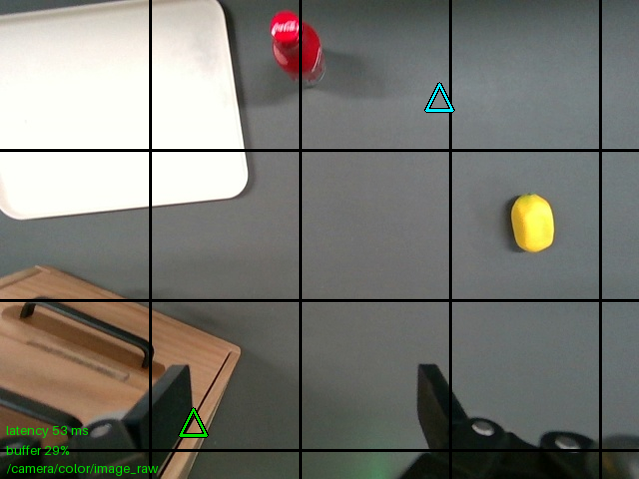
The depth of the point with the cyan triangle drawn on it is 51 centimeters.
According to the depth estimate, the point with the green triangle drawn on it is 43 centimeters from the camera.
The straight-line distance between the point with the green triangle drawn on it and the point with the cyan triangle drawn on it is 51 centimeters.
